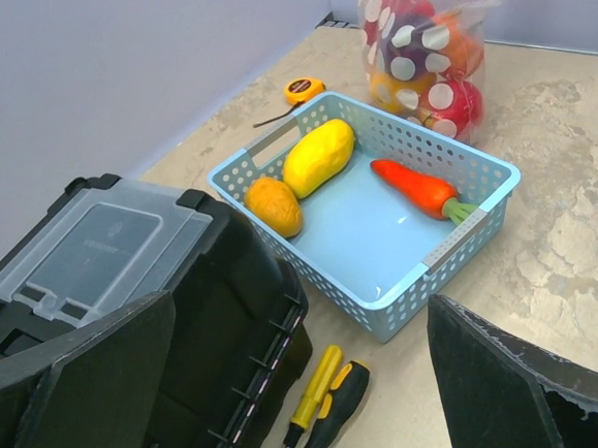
Q: In this image, is the spot at (x=277, y=394) over 0.9 metres away from the camera? (yes/no)
A: No
Q: How far back from the spot at (x=329, y=384) is the spot at (x=347, y=28) along the optical axis? No need to be exact.
A: 0.53 metres
Q: Along the viewing direction, how far away is the spot at (x=578, y=252)? No need to be exact.
A: 0.43 metres
Q: Give the 3D distance separating the spot at (x=144, y=324) and the spot at (x=578, y=252). No need to be exact.
A: 0.45 metres
